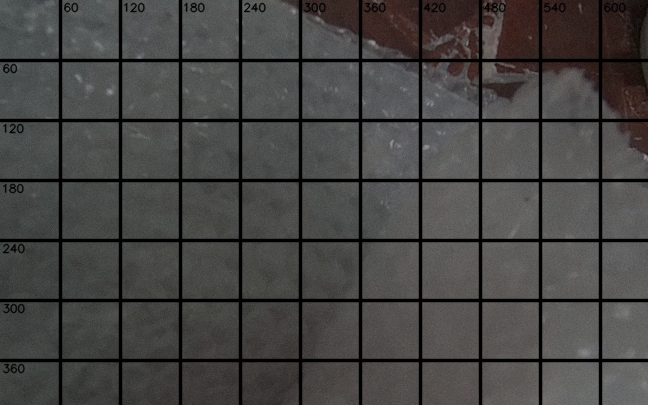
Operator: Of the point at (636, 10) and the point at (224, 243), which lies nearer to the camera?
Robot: The point at (224, 243).
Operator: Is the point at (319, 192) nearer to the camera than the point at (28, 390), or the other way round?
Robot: The point at (28, 390).
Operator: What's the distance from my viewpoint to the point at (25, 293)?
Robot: About 12.0 centimetres.
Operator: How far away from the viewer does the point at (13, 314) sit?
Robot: About 11.7 centimetres.
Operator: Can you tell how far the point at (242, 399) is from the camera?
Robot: About 13.7 centimetres.
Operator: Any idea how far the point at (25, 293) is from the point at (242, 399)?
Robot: About 5.9 centimetres.
